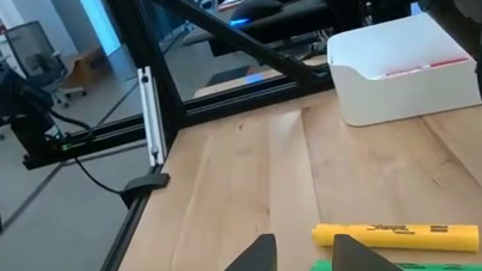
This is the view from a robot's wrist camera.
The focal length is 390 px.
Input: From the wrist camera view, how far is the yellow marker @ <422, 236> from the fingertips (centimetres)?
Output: 19.6 cm
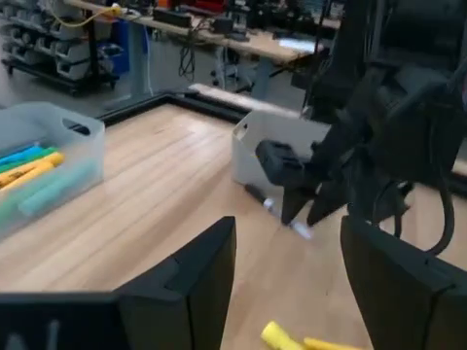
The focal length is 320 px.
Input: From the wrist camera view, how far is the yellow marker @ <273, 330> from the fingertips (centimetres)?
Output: 21.7 cm
